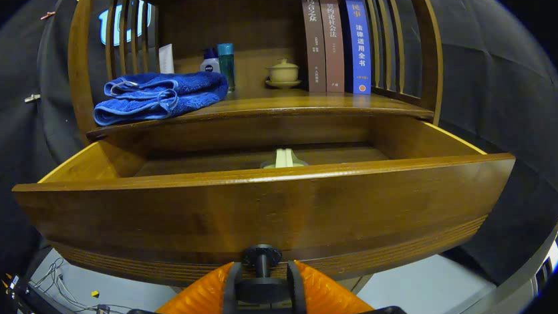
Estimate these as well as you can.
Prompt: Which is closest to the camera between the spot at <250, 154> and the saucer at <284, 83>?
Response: The spot at <250, 154>.

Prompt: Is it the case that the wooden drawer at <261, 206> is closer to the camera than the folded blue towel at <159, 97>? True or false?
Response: True.

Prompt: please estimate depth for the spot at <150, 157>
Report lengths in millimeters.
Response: 379 mm.

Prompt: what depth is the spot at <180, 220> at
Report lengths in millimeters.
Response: 124 mm.

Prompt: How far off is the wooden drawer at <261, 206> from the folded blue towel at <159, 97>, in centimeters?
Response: 21.2 cm.

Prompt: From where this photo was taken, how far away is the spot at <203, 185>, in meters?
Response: 0.118 m.

